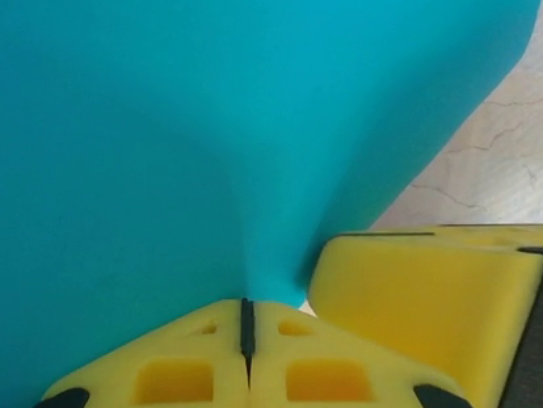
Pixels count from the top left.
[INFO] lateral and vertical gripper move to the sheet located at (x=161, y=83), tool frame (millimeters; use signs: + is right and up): -14, 44
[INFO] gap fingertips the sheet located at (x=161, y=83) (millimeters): 47
